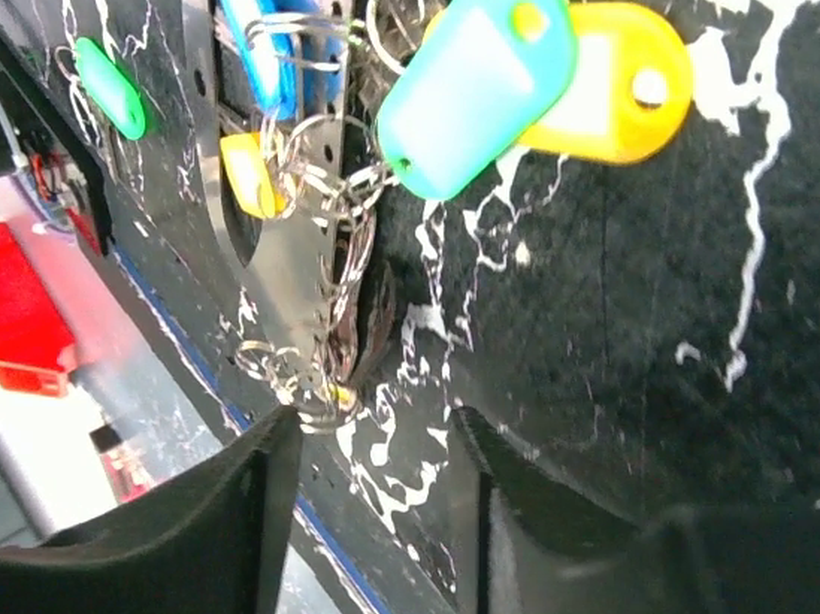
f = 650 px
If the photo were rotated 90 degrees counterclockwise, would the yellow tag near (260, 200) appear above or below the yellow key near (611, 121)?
below
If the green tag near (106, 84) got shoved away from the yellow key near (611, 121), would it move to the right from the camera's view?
no
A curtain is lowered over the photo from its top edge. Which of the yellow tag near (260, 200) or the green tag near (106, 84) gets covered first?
the green tag
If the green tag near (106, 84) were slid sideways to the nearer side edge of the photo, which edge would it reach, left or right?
left
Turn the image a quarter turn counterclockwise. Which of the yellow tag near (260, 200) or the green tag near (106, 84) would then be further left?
the green tag
